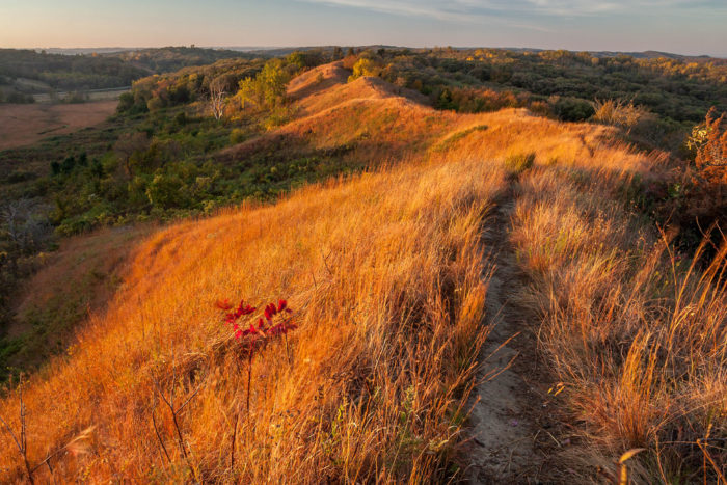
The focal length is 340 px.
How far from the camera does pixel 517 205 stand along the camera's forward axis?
17.3 feet

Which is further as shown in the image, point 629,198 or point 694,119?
point 694,119

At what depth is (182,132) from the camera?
42.9 m

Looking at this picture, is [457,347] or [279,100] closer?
[457,347]

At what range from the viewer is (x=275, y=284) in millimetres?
3525

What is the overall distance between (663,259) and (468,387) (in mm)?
3669

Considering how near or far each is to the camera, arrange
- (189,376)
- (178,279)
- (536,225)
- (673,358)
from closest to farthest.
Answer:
(673,358) < (189,376) < (536,225) < (178,279)

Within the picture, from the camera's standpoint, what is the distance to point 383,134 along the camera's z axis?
22656 millimetres

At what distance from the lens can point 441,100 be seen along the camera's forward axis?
32.0 metres

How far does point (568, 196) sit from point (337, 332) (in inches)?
176

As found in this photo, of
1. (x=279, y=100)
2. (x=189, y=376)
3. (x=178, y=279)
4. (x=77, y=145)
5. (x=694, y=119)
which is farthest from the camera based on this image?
(x=77, y=145)

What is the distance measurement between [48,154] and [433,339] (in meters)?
60.7

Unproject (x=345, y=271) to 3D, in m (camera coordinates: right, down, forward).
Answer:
(-0.17, 0.27, 3.16)

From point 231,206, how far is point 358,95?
20208 millimetres

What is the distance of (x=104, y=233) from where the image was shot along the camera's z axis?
642 inches

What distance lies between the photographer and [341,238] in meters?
4.02

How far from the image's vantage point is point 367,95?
98.5 feet

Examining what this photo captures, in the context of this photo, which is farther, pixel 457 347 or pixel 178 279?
pixel 178 279

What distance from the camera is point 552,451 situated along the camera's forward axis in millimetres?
1803

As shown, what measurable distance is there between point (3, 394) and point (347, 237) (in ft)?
21.4

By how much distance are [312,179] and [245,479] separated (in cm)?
1845

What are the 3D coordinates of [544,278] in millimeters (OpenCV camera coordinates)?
(1698, 341, 3168)

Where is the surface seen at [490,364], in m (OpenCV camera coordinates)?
(0.92, 0.88, 2.45)
